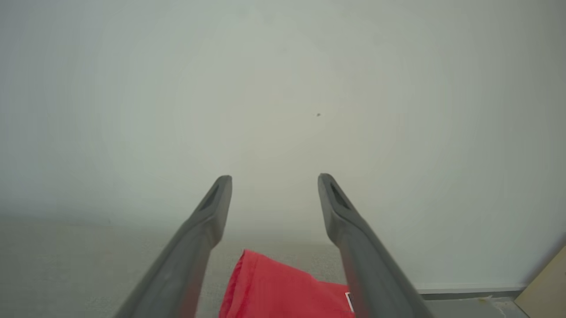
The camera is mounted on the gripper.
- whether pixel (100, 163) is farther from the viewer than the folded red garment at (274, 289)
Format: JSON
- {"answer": true}
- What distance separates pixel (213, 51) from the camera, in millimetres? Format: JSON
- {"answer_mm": 357}
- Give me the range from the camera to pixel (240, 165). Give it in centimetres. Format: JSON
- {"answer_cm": 43.9}
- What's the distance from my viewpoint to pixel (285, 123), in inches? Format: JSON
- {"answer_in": 16.4}
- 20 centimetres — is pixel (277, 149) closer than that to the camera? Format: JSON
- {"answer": false}
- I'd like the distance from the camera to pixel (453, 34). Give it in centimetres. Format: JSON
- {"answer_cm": 37.3}
